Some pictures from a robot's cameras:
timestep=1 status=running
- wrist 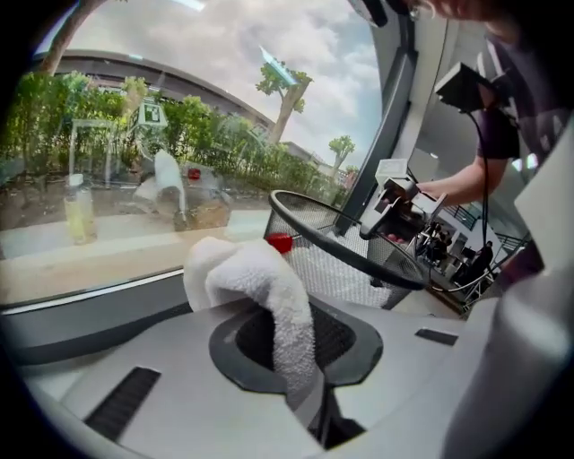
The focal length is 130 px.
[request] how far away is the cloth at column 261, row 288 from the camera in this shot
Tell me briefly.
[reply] Looks like 78 millimeters.
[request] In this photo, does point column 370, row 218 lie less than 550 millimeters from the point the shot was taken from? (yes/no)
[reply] yes
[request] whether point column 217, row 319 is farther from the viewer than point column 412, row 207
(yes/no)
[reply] no
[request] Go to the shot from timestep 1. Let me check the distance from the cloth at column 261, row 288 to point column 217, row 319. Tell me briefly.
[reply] Somewhere around 32 millimeters.
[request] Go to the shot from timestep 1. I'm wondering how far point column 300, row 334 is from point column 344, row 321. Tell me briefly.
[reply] Around 30 millimeters, point to point.
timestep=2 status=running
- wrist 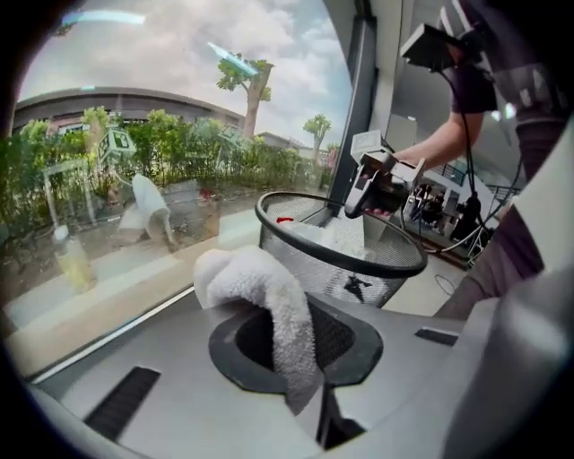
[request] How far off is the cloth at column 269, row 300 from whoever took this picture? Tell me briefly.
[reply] I'd estimate 80 millimeters.
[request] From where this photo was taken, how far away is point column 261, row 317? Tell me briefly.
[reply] Around 75 millimeters.
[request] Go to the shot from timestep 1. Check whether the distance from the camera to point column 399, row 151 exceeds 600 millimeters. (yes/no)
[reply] yes
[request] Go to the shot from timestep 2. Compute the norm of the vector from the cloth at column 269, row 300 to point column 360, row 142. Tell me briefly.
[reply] It's about 325 millimeters.
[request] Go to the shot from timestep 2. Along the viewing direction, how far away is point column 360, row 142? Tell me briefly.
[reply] It's roughly 239 millimeters from the lens.
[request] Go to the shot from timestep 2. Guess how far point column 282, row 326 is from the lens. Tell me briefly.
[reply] That's 74 millimeters.
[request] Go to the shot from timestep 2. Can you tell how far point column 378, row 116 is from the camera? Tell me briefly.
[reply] It's 1208 millimeters away.
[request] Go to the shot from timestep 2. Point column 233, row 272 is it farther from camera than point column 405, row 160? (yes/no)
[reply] no
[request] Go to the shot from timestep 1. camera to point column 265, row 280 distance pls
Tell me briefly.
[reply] 79 millimeters or so.
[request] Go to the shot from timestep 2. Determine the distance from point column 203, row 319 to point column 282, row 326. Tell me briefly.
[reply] They're about 49 millimeters apart.
